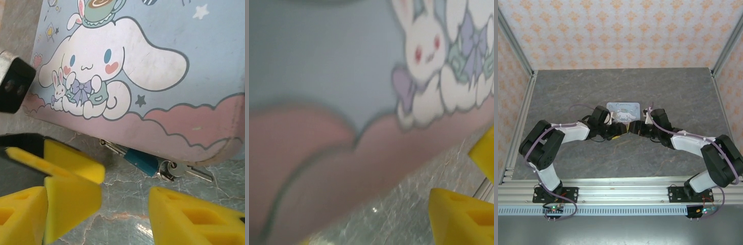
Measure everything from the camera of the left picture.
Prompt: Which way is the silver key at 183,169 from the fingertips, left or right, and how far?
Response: Right: 2.4 inches

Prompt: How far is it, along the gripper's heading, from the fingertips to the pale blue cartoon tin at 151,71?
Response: 0.9 inches

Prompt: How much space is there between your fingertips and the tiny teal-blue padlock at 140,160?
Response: 2.5 inches

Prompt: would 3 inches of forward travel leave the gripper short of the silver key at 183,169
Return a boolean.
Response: False

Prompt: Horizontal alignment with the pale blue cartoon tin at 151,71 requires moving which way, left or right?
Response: Right

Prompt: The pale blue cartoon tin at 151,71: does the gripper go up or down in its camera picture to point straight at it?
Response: Up

